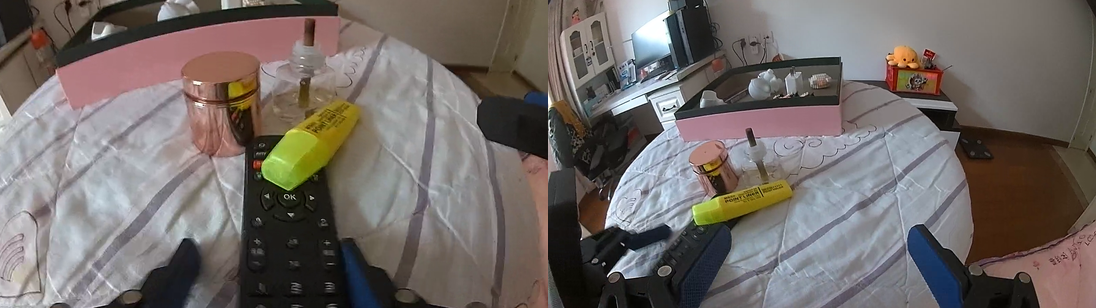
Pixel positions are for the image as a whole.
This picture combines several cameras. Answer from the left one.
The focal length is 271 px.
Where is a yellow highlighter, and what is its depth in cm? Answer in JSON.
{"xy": [312, 144], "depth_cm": 12.9}
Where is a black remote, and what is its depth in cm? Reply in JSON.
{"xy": [292, 280], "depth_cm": 9.6}
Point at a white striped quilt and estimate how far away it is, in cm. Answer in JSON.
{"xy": [105, 184], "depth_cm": 14.3}
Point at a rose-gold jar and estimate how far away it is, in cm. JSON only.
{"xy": [224, 105], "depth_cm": 14.0}
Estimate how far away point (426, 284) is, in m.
0.100
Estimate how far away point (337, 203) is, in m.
0.135
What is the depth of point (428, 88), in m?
0.223
